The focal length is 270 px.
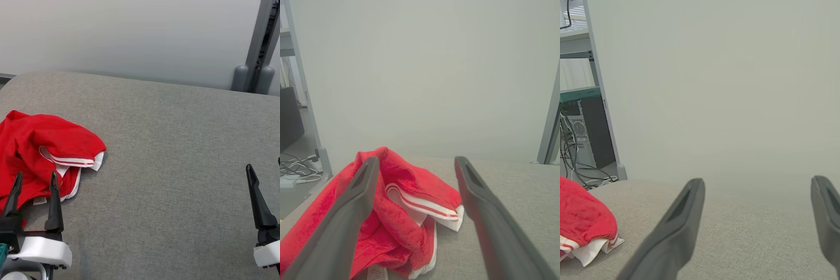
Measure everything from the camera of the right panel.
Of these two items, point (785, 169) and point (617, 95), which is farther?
point (617, 95)

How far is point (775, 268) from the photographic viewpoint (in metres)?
0.29

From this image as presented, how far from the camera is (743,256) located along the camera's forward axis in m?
0.32

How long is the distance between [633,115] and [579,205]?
0.70m

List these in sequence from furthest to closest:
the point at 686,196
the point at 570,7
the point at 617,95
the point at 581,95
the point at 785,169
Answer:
the point at 581,95, the point at 570,7, the point at 617,95, the point at 785,169, the point at 686,196

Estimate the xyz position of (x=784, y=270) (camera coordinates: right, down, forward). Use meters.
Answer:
(0.096, 0.150, 0.281)

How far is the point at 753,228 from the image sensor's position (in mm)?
379

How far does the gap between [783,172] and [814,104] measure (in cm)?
20.9

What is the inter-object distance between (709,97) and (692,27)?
20.0 cm

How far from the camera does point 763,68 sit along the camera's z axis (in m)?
0.70

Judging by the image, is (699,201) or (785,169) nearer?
(699,201)

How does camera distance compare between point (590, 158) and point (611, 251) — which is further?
point (590, 158)

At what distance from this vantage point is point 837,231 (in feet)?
0.23

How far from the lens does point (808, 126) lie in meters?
0.65

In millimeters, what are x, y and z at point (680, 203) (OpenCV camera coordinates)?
(-7, 22, 95)

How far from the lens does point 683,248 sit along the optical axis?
0.08 metres

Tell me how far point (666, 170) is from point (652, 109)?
0.730 feet

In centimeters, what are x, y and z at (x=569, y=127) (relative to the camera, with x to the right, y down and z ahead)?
(-74.7, -7.0, 172.6)

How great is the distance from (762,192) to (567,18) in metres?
1.09

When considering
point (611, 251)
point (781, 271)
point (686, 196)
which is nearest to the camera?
point (686, 196)

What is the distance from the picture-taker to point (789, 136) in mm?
686

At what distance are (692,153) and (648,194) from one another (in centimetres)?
37.0

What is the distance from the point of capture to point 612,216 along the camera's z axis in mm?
394
